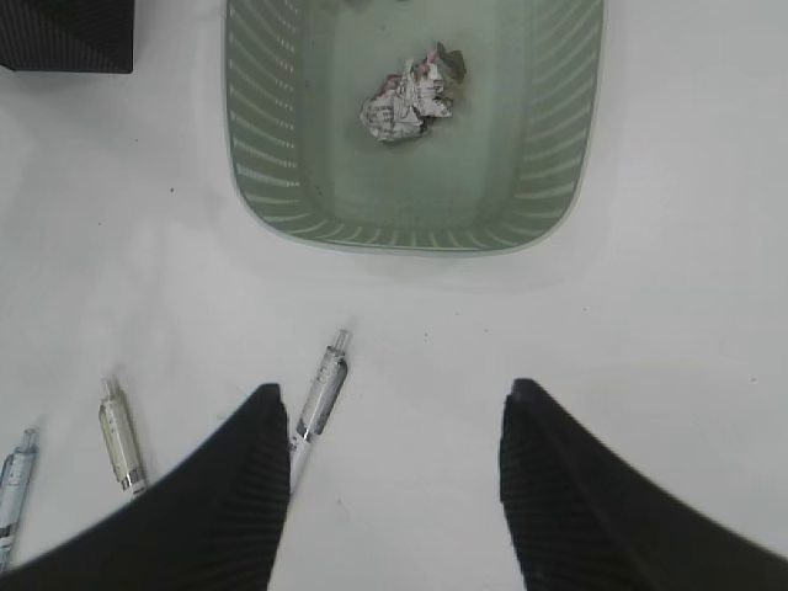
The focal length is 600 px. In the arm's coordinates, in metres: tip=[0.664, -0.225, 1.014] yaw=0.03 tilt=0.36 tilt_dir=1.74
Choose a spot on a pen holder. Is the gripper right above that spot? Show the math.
Pen holder: at (47, 36)
Going straight down, the gripper lands at: (404, 289)
Offset right in the image ≈ -0.166 m
Offset up in the image ≈ 0.125 m
Image right, in the arm's axes = (cos(yaw), sin(yaw)) = (cos(0.03), sin(0.03)) = (1.000, 0.030)
Image up, in the arm's axes = (-sin(yaw), cos(yaw)) = (-0.030, 1.000)
Move = offset right · image right + offset up · image up = -0.166 · (1.000, 0.030) + 0.125 · (-0.030, 1.000) = (-0.170, 0.120) m
Goal = tip + move = (0.664, -0.225) + (-0.170, 0.120) = (0.494, -0.105) m
Distance to move = √((-0.170)² + 0.120²) = 0.208 m
Lined up (within 0.02 m)? 0.208 ≥ 0.02, so no
